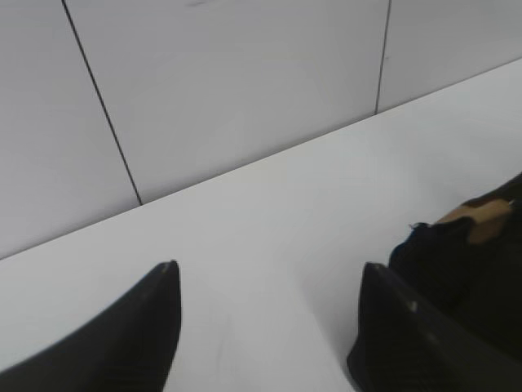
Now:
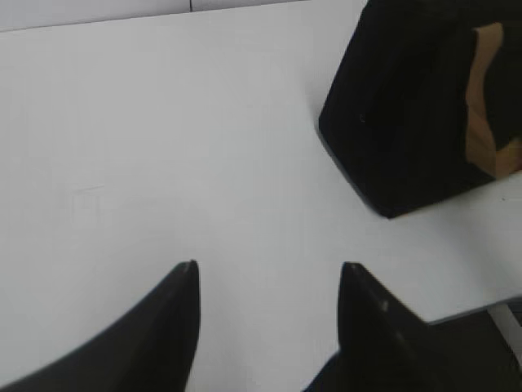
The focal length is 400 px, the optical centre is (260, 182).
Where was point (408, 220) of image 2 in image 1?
out of view
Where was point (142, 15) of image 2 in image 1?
[89, 220]
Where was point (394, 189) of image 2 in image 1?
out of view
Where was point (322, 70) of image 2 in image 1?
[333, 253]
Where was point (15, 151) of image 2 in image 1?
out of view
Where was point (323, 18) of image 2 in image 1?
[310, 172]
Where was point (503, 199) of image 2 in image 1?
out of view
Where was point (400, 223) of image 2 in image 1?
out of view
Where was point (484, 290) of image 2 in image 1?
out of view
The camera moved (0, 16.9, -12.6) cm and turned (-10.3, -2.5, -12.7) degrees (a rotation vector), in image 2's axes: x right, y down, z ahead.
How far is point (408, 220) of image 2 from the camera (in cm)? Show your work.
In image 1: out of view, so can't triangulate
Depth: about 40.2 cm
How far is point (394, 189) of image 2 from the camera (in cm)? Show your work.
In image 1: out of view, so can't triangulate
Depth: about 37.8 cm
